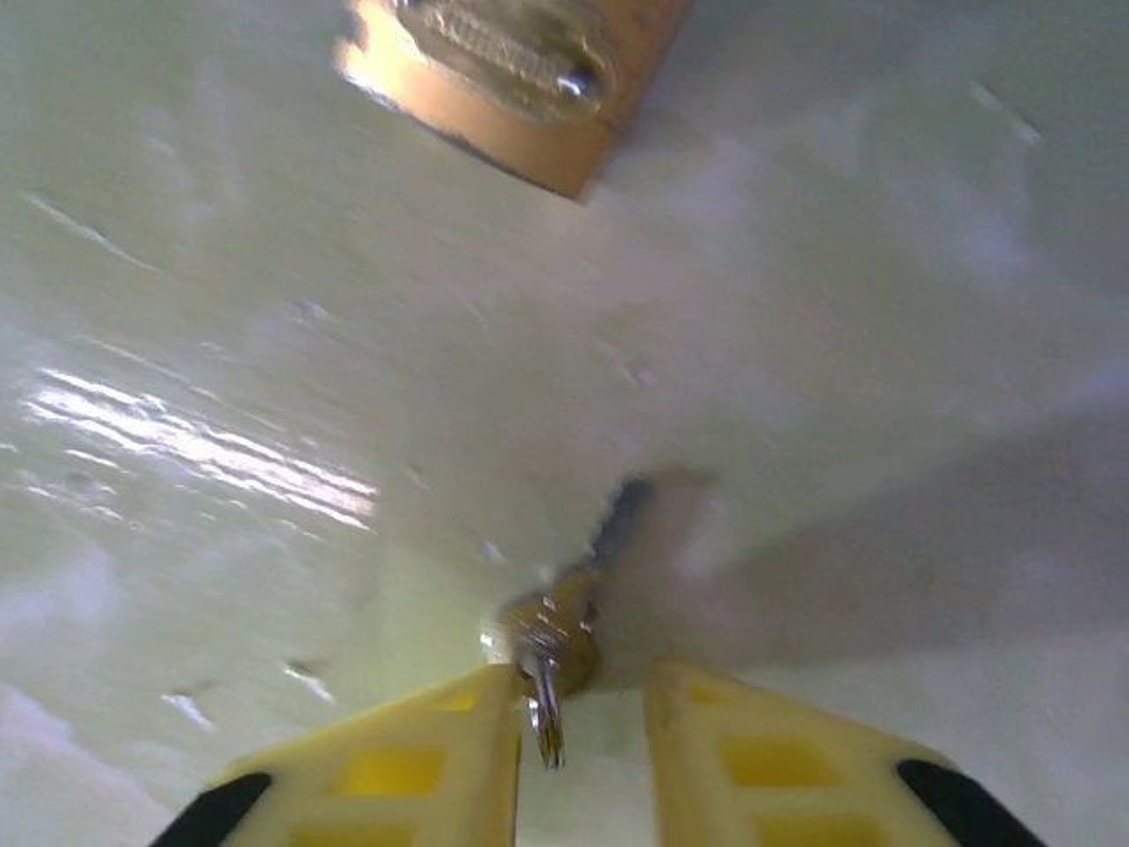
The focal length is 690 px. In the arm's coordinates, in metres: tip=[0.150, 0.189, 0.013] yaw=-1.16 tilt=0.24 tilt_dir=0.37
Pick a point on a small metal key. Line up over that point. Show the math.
Small metal key: pixel (538, 634)
Where the gripper would land: (581, 674)
Error right in the image: about -0.006 m
Error up in the image: about 0.006 m
Image right, in the arm's axes = (cos(yaw), sin(yaw)) = (cos(-1.16), sin(-1.16)) = (0.399, -0.917)
Image up, in the arm's axes = (-sin(yaw), cos(yaw)) = (0.917, 0.399)
Move = error right * image right + error up * image up = -0.006 * (0.399, -0.917) + 0.006 * (0.917, 0.399) = (0.003, 0.008) m
New position = tip + move = (0.150, 0.189) + (0.003, 0.008) = (0.153, 0.197) m
Length of the move = sqrt(0.003^2 + 0.008^2) = 0.009 m
Lined up before moving (within 0.02 m)? 0.009 < 0.02, so yes
